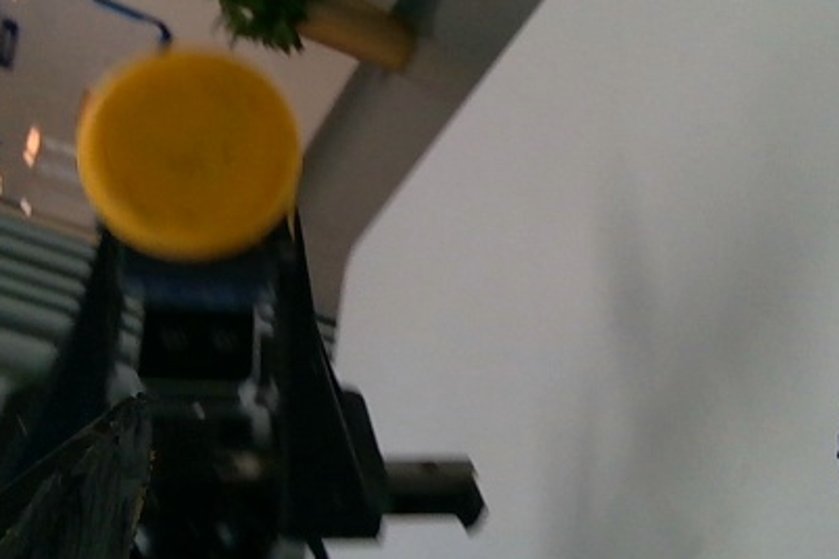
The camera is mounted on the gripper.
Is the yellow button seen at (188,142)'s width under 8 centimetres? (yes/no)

yes

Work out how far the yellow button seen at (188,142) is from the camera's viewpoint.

About 5.2 inches from the camera.

